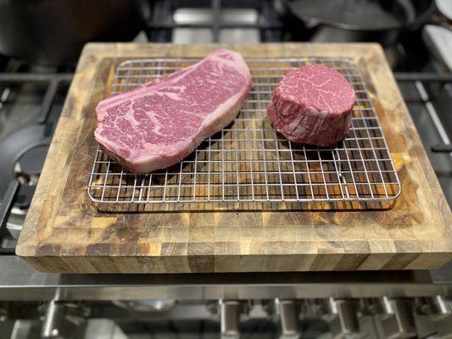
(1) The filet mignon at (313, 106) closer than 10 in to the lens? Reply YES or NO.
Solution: NO.
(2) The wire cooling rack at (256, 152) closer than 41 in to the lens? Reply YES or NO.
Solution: YES.
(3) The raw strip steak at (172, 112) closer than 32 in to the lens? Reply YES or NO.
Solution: YES.
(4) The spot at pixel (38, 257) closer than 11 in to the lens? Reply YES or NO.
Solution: NO.
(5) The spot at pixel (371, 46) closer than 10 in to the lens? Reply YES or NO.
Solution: NO.
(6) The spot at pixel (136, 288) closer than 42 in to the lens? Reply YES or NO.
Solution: YES.
